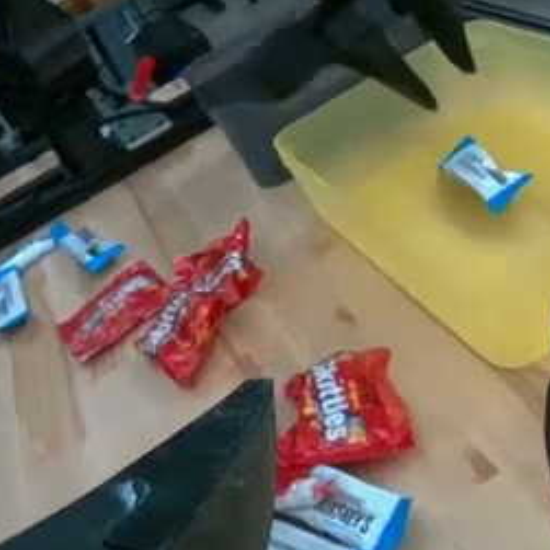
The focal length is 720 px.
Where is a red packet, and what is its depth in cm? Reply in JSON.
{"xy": [134, 292], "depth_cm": 48.2}
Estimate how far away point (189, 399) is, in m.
0.40
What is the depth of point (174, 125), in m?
0.63
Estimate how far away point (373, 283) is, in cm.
42.2
